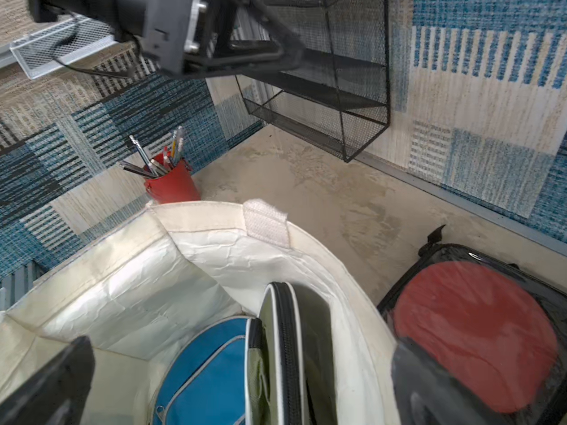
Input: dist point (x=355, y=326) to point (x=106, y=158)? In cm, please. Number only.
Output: 70.2
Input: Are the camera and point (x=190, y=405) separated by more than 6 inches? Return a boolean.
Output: true
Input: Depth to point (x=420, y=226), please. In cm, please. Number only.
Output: 54.2
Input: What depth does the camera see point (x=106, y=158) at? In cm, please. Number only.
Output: 67.7
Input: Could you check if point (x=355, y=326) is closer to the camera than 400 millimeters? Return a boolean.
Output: true
